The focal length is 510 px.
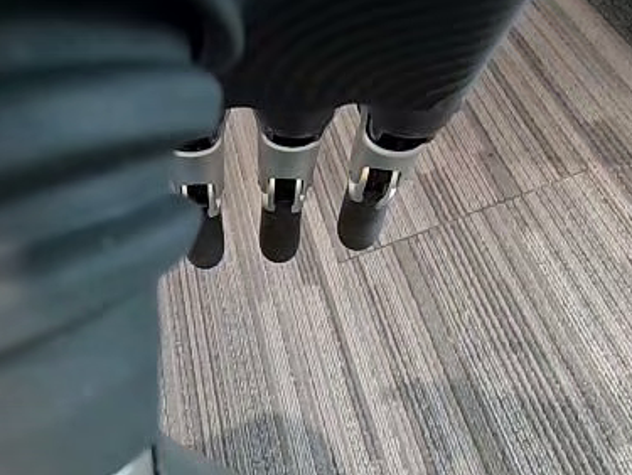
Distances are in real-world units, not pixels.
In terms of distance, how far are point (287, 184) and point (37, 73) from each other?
0.11 m

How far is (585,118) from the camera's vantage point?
66.4 cm

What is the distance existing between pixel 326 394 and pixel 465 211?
0.900ft

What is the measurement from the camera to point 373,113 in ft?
0.38

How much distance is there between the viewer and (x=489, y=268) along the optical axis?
0.60 m

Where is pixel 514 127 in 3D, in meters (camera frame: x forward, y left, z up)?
(0.680, -0.241, 0.133)

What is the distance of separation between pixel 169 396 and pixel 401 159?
0.56m

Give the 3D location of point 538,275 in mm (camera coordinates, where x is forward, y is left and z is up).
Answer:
(581, -235, -43)

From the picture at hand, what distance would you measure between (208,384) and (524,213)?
42.2 cm

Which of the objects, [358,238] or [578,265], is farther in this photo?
[578,265]

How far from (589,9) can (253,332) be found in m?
0.61

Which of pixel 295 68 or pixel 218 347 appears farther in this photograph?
pixel 218 347

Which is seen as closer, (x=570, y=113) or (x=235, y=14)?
(x=235, y=14)

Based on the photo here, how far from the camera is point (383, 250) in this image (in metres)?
0.64

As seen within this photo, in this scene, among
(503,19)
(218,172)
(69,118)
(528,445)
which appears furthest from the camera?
(528,445)

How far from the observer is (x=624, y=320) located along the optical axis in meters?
0.54

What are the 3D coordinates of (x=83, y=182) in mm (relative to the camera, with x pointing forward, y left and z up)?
(47, 22, 5)

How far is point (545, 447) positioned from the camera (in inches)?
19.56

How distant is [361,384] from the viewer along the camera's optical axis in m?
0.56

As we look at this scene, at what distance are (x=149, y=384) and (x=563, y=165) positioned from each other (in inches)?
26.00

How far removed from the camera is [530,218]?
61.6 cm

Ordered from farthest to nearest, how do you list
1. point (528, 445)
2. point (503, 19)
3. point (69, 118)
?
point (528, 445), point (503, 19), point (69, 118)

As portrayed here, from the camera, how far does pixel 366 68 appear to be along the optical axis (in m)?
0.08
